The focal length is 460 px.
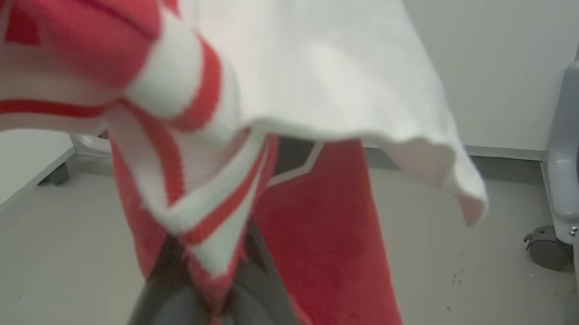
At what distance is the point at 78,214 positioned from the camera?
95.2 cm

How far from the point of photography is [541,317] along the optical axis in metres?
0.674

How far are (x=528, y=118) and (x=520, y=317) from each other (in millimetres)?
338

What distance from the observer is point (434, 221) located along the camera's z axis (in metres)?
0.857

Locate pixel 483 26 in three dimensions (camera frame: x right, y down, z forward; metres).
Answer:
(0.296, -0.210, 0.780)

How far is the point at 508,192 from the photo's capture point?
2.983 feet

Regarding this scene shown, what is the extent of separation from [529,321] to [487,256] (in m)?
0.129

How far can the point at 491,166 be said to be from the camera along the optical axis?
3.048 ft

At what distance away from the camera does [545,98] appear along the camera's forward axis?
81.2 cm

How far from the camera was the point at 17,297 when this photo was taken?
0.741 m

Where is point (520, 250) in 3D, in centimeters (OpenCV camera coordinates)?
(36.6, 14.3, 78.4)

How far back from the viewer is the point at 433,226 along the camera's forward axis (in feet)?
2.773

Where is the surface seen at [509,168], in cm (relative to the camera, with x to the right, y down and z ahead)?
(40.7, 1.3, 92.7)

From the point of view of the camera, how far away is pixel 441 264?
769 millimetres
